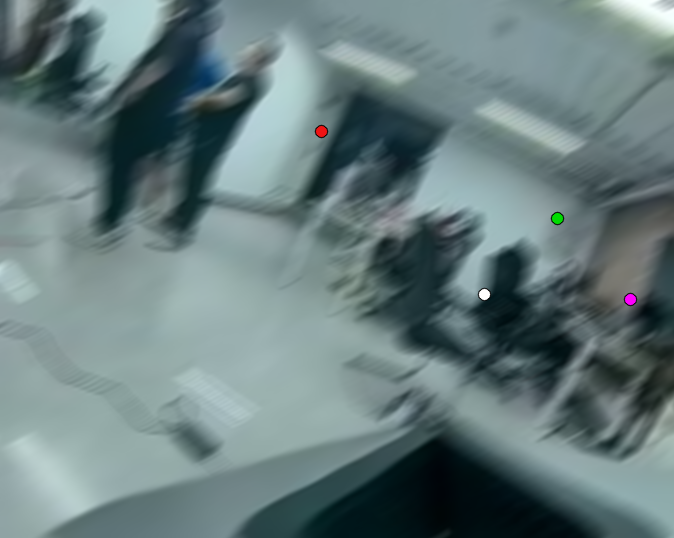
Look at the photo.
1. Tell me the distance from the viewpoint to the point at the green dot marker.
roughly 12.2 ft
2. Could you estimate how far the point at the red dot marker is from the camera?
roughly 15.2 ft
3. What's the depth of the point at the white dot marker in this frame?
roughly 9.2 ft
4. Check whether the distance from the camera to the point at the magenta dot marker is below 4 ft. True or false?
false
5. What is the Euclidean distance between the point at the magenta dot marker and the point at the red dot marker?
roughly 13.2 ft
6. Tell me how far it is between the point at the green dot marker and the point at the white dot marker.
roughly 5.8 ft
